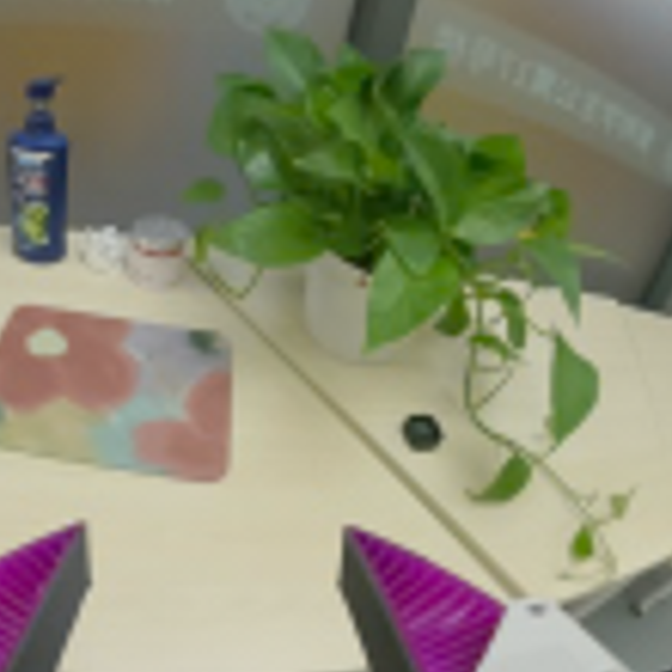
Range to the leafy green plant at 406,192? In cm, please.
51.8
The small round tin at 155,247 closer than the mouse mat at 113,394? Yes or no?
no
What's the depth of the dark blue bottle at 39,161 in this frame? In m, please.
0.524
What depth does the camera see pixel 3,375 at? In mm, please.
454
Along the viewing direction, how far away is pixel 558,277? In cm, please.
46.3
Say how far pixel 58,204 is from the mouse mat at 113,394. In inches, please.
10.3
